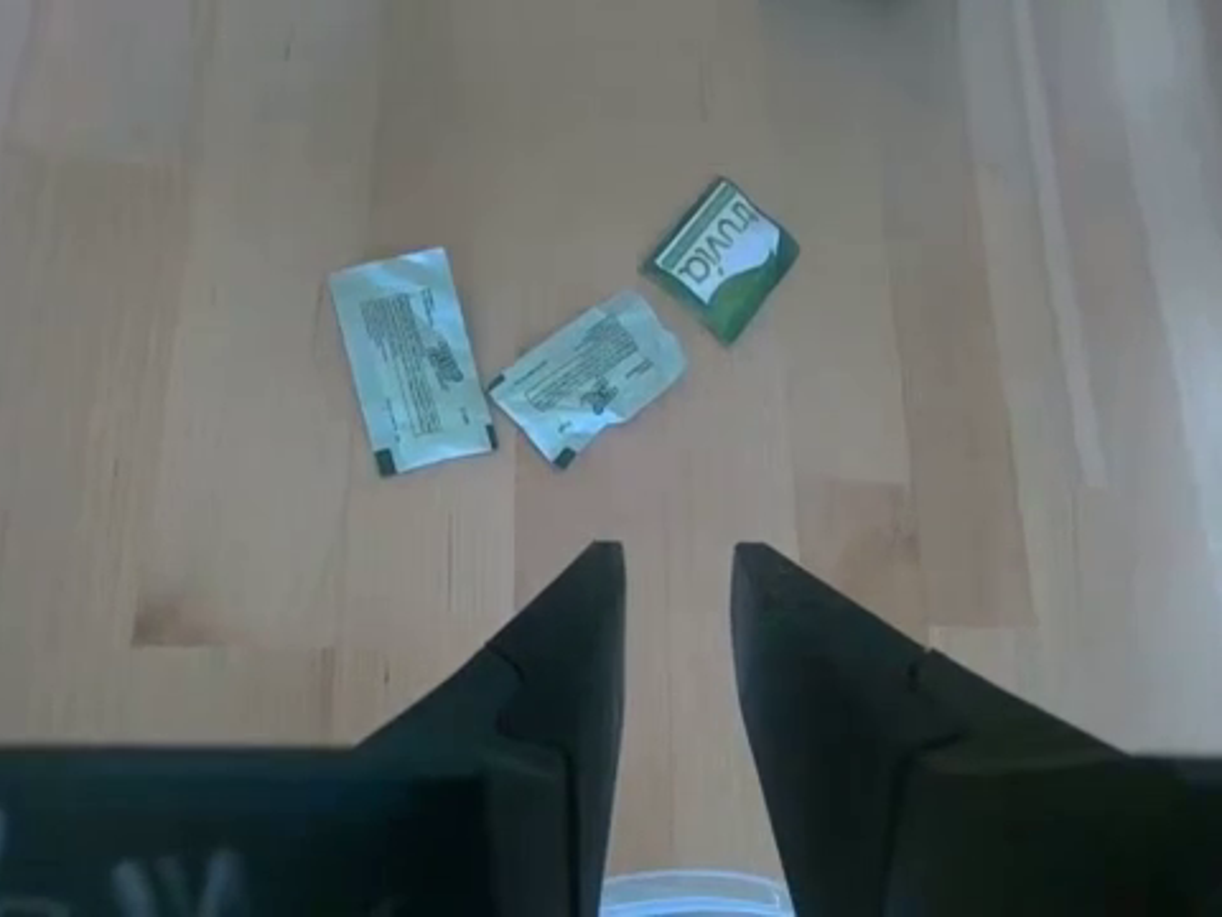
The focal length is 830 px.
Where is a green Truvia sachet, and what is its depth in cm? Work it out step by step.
Location: (724, 258)
Edges: (680, 220), (768, 297)
Apparent size = sqrt((768 - 680)^2 + (297 - 220)^2) = 117 px
Actual size: about 4.0 cm
Distance = focal length * actual size / apparent size = 830 * 4.0 / 117 = 28.4 cm
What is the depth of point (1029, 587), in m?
0.292
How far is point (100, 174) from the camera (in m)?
0.222
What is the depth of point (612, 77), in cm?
28.7
